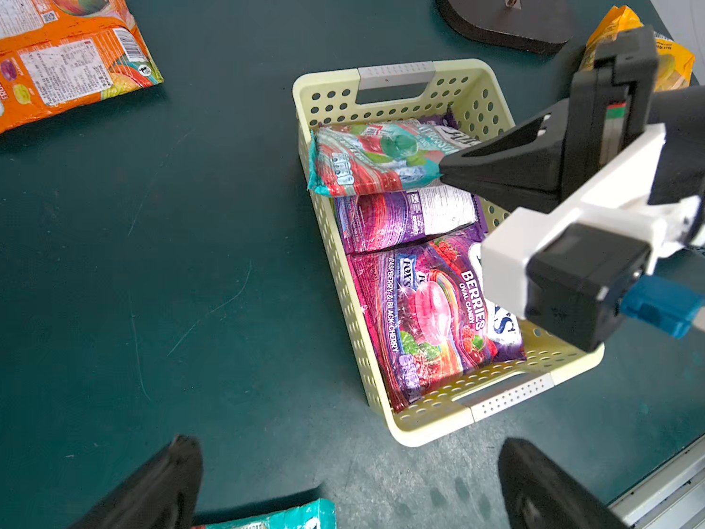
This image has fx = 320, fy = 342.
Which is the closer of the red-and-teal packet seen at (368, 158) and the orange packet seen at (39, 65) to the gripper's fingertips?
the red-and-teal packet

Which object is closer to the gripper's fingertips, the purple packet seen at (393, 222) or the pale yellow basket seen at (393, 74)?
the purple packet

